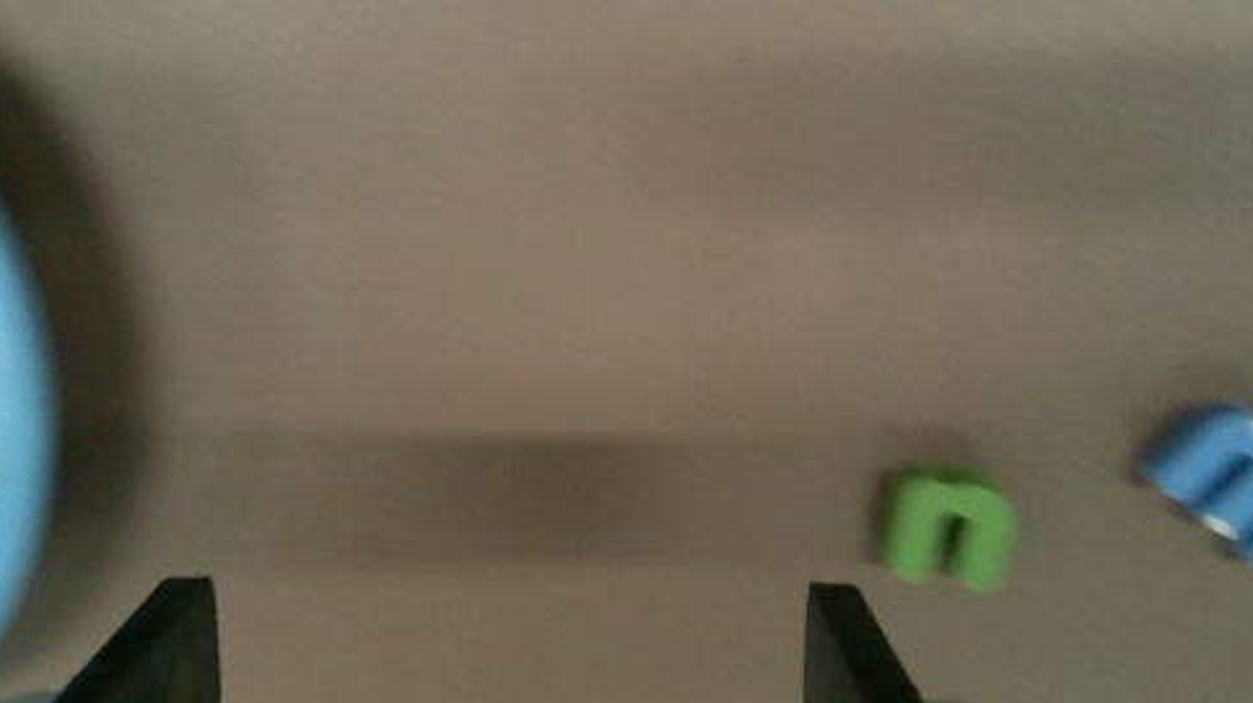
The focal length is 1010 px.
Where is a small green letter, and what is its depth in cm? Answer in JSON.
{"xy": [937, 501], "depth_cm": 21.0}
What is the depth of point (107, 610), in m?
0.235
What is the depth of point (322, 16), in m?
0.200
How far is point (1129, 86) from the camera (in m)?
0.194
